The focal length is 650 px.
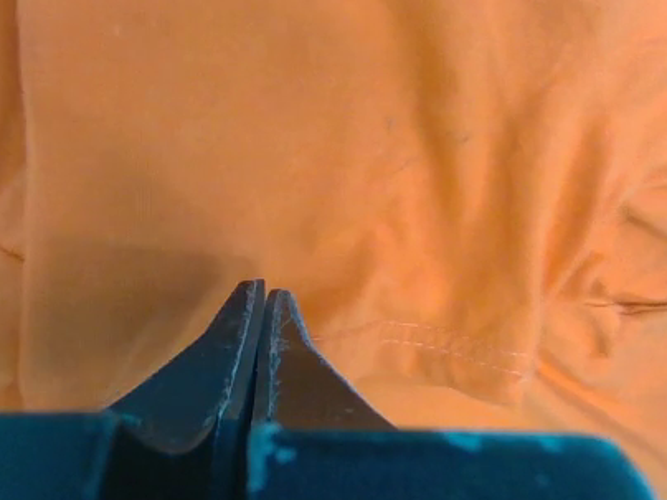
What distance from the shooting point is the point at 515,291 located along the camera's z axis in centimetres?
18.7

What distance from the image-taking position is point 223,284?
154 millimetres

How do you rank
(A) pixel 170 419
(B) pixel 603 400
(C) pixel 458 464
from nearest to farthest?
(C) pixel 458 464 → (A) pixel 170 419 → (B) pixel 603 400

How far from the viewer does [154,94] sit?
13.3 cm

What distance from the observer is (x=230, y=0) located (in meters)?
0.134

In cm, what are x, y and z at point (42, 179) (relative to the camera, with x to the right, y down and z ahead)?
(-6.0, -1.5, 12.9)

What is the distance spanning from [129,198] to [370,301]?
7.1cm

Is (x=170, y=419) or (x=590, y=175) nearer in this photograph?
(x=170, y=419)

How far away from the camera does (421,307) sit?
0.617ft

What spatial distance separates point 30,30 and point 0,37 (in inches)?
0.42

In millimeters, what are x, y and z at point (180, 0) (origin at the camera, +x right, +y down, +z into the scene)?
(-31, -51, 129)

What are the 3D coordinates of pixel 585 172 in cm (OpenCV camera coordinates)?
(7.2, -2.2, 19.0)

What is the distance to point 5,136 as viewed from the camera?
5.27 inches

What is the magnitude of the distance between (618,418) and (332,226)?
0.161 meters

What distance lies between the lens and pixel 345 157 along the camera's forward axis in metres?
0.161

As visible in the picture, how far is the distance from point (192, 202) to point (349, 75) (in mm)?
48

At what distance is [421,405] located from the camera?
8.13 inches

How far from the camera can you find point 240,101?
0.466ft

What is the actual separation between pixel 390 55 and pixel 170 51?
53mm

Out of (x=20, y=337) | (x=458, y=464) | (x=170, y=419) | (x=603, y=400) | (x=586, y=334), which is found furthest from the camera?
(x=603, y=400)

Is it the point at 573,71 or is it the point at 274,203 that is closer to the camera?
the point at 274,203

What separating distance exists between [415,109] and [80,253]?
0.088 metres

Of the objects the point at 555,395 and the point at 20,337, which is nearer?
the point at 20,337
